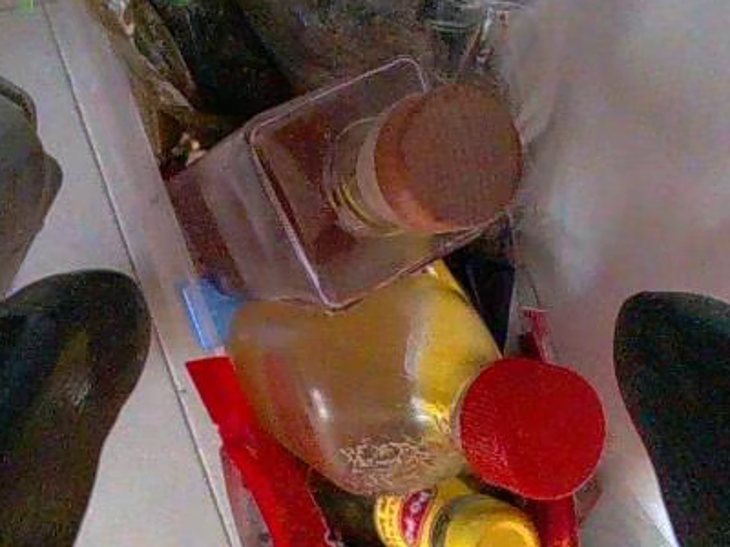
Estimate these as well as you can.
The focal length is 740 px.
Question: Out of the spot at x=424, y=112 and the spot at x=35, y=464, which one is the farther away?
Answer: the spot at x=424, y=112

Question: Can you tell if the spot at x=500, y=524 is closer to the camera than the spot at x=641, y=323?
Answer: no

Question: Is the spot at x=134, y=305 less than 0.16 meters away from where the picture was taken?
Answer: yes

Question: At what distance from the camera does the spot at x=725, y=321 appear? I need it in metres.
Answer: around 0.088 meters

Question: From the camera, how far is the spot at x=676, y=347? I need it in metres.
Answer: around 0.092 meters

